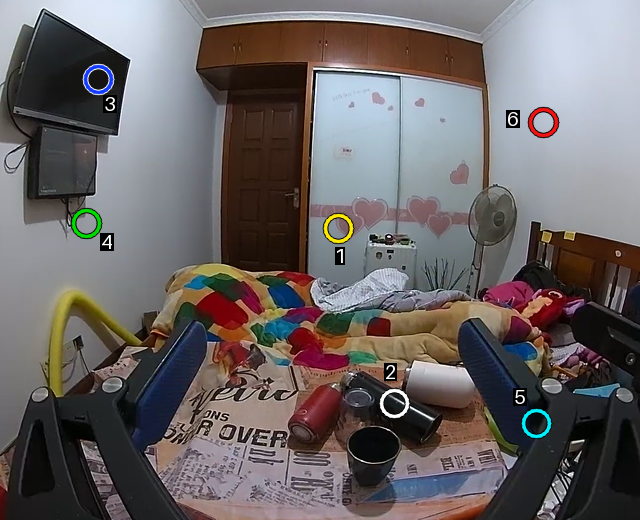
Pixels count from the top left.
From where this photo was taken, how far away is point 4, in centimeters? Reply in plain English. 117.8 cm.
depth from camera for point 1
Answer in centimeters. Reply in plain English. 241.1 cm from the camera.
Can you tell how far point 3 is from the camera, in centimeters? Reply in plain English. About 96.1 cm from the camera.
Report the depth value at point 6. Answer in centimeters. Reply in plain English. Roughly 138.0 cm from the viewpoint.
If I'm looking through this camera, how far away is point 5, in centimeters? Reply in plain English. Close to 6.5 cm.
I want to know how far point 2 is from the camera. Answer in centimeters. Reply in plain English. Roughly 47.4 cm.
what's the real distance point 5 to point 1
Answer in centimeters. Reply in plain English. Somewhere around 236.7 cm.
